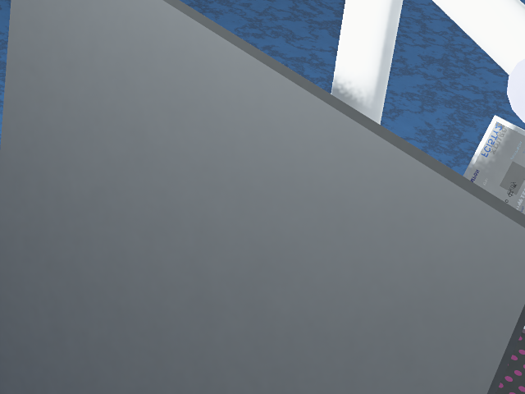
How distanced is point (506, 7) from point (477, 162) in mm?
616

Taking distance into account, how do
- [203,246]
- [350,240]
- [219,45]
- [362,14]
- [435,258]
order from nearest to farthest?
1. [435,258]
2. [350,240]
3. [219,45]
4. [203,246]
5. [362,14]

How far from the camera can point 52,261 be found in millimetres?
1472

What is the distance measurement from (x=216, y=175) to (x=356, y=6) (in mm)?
430

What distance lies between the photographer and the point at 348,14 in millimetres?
1466

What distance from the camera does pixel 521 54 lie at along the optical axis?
137.9 centimetres

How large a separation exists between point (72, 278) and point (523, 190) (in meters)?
0.90

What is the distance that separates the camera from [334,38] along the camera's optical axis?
4637 mm

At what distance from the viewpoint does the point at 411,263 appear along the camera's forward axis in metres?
0.97

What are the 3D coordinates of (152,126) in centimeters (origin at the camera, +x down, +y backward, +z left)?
(-8.5, -121.8, 13.3)

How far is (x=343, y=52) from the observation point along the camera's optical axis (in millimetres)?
1490

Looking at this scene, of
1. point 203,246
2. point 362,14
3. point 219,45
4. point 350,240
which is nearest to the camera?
point 350,240

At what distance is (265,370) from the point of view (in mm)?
1172

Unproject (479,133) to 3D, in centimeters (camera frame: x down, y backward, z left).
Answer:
(-25.8, -408.0, -87.9)

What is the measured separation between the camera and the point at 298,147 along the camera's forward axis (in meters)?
1.04

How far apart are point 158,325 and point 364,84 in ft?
1.56

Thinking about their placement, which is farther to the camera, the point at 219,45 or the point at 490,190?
the point at 490,190

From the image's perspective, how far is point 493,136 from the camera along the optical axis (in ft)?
6.36

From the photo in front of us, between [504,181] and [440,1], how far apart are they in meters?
0.61

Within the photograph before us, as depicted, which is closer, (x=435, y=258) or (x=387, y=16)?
(x=435, y=258)

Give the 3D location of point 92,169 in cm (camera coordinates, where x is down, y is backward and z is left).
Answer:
(-3.6, -133.6, 22.6)

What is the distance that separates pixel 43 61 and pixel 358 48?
451 millimetres
